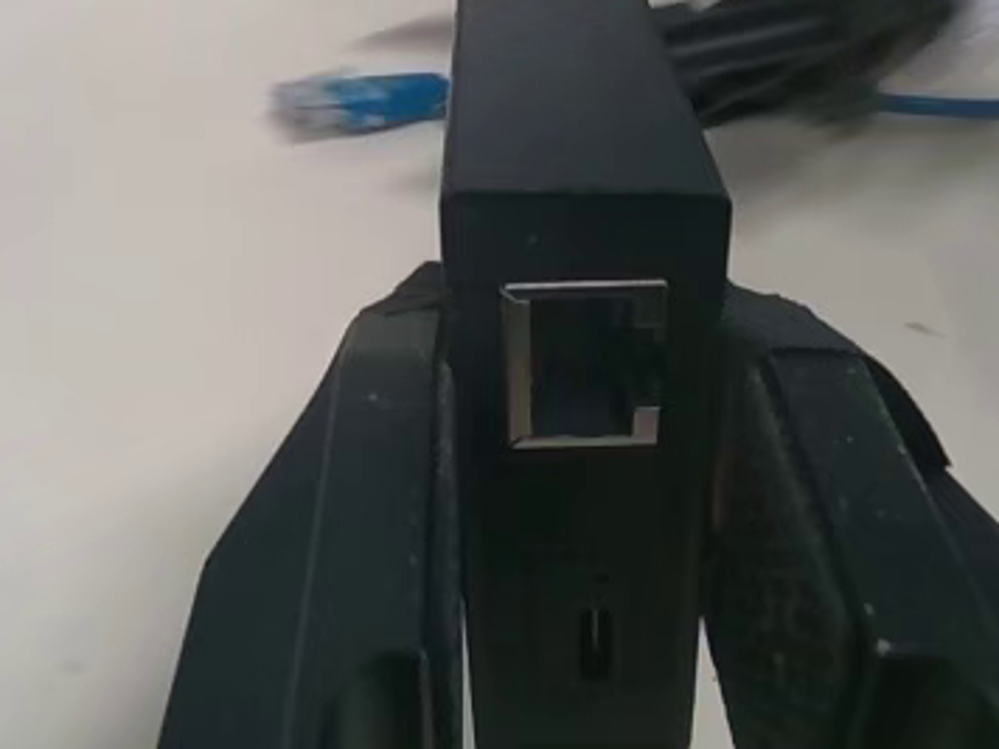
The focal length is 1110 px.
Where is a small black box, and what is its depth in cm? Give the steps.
Position in the image: (582, 189)
Endpoints: (453, 374), (716, 374)
Apparent size = 716 - 453 = 263 px
Actual size ≈ 1.9 cm
Distance = focal length × actual size / apparent size = 1110 × 1.9 / 263 = 8.0 cm
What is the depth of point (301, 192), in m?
0.23
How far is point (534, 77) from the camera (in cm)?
9.4
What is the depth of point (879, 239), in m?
0.27
